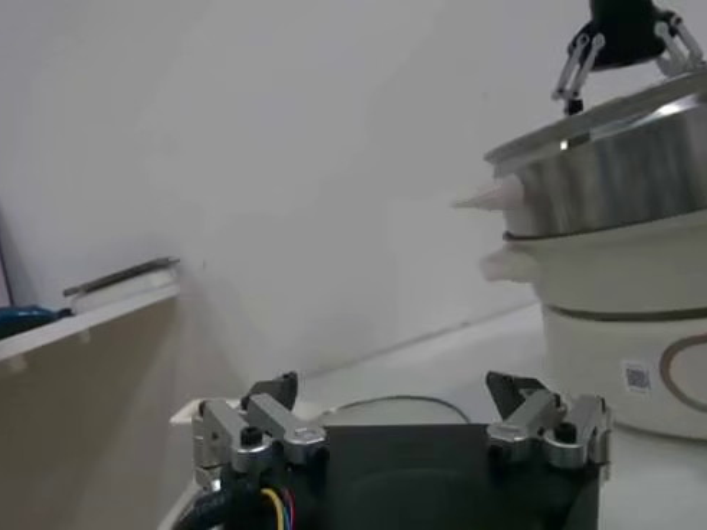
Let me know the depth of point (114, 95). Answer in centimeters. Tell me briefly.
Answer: In camera coordinates, point (114, 95) has a depth of 76.9 centimeters.
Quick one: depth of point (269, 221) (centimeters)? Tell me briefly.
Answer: Relative to the camera, point (269, 221) sits at a depth of 75.7 centimeters.
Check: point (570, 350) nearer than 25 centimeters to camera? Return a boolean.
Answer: false
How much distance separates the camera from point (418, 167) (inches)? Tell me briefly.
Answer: The range from the camera to point (418, 167) is 28.2 inches.
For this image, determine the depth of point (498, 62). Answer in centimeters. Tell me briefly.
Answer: The camera is separated from point (498, 62) by 68.2 centimeters.
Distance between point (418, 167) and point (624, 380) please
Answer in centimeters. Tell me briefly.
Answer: A string stretched from point (418, 167) to point (624, 380) would measure 47.8 centimeters.
